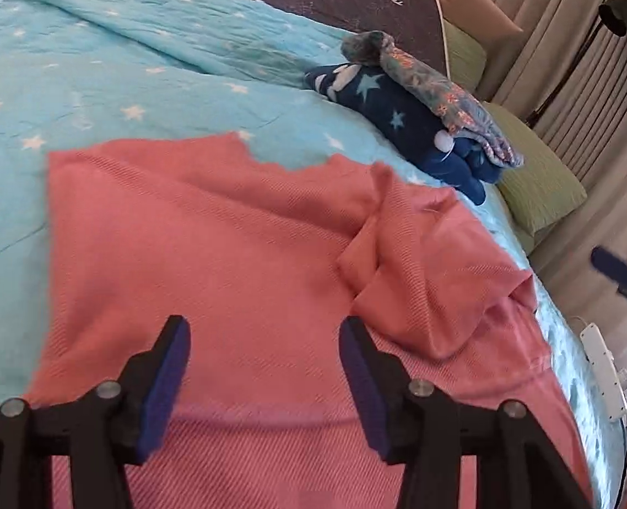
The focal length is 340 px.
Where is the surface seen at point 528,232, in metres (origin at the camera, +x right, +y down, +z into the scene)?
(0.678, -0.061, 0.906)

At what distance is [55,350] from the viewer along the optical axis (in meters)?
0.103

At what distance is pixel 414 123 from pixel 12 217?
396mm

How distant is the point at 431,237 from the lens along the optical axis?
25.7cm

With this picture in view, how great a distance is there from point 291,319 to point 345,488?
0.088m

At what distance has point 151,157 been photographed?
0.619 ft

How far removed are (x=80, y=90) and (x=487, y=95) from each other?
1483 mm

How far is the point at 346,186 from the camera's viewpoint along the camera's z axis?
24.5 cm

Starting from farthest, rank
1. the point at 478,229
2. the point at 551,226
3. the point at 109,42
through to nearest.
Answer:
the point at 551,226 → the point at 109,42 → the point at 478,229

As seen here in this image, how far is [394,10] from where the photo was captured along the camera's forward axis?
81.8 centimetres

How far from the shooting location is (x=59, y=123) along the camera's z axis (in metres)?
0.183

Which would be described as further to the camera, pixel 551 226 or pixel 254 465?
pixel 551 226

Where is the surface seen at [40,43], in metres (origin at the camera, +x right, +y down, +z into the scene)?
(-0.412, -0.333, 0.319)

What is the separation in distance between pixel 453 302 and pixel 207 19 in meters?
0.618

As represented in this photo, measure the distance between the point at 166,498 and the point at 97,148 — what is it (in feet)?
0.630

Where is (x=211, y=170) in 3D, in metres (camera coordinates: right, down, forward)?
(-0.064, -0.054, 0.205)

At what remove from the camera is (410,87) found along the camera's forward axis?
0.364 meters

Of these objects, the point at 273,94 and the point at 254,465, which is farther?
the point at 273,94

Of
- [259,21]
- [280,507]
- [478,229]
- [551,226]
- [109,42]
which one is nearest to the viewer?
[280,507]

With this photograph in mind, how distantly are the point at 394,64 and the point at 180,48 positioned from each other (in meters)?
0.348

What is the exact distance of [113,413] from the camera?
64 mm

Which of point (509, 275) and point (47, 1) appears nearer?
point (509, 275)

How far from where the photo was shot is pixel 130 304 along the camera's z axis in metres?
0.131
